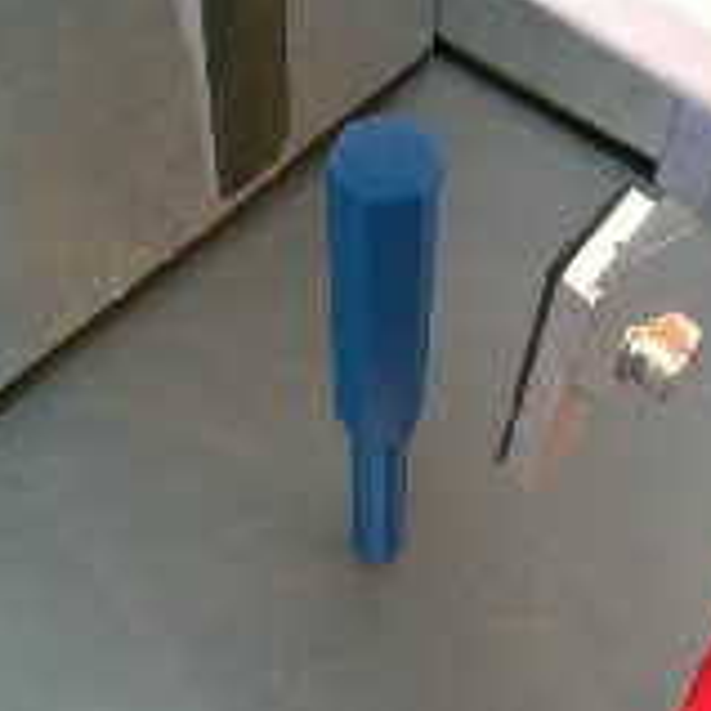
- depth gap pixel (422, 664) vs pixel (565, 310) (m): 0.077
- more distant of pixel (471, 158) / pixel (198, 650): pixel (471, 158)
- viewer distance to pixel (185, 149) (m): 0.272
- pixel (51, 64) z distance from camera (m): 0.247
